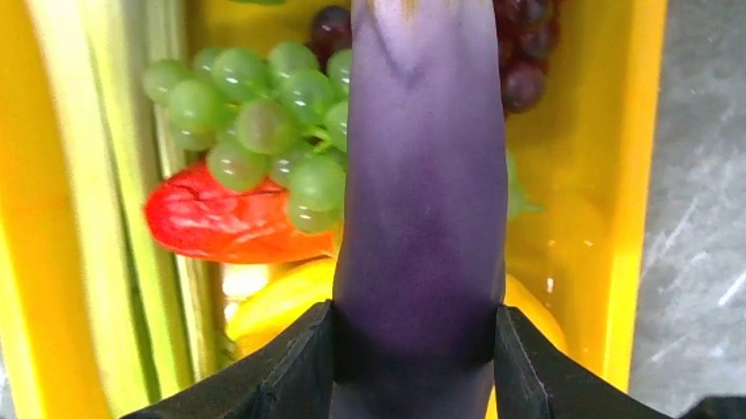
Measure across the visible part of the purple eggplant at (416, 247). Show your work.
Physical size ≈ 3.8 cm
Endpoints: (343, 243), (502, 253)
Size in pixels = √((502 − 343)² + (253 − 243)²) = 159 px
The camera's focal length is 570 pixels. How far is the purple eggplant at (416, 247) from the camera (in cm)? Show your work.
Depth = focal length × physical size / size in pixels = 570 × 3.8 / 159 = 13.6 cm
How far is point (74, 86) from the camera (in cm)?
21.6
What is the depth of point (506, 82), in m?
0.214
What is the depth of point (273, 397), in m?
0.089
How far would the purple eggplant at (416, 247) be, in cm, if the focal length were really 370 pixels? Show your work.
Depth = focal length × physical size / size in pixels = 370 × 3.8 / 159 = 8.8 cm
